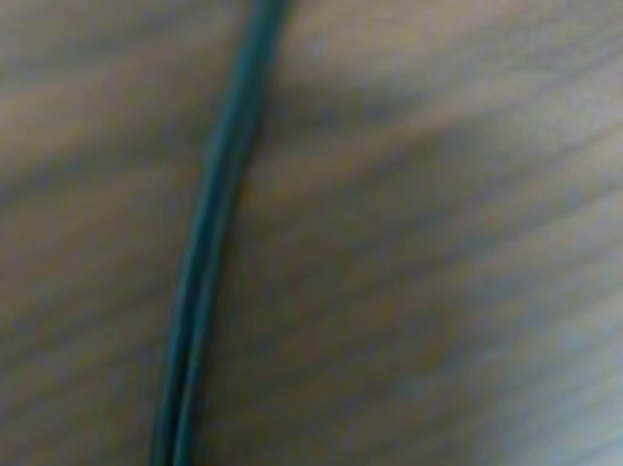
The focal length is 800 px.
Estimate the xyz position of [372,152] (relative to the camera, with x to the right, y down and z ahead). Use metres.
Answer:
(0.007, -0.009, 0.099)

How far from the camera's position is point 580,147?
0.326 ft

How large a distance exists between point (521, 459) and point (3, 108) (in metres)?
0.08

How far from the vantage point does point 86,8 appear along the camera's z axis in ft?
0.33

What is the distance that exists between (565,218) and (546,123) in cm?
1.1

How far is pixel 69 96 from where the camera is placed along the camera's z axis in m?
0.10

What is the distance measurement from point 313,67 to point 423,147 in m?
0.02

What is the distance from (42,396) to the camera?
0.310ft

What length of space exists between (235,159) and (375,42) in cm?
2.2

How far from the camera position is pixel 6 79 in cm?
9.9

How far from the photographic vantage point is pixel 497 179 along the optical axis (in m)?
0.10

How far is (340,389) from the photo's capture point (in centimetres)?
9.6

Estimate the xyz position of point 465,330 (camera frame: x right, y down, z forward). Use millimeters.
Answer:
(18, 12, 97)

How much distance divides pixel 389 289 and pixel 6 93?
0.05m

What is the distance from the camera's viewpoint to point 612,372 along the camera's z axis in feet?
0.32

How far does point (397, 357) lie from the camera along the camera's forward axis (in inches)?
3.78

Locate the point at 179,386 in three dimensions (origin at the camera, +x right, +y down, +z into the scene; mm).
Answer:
(-16, 19, 95)

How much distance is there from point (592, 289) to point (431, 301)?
0.02m
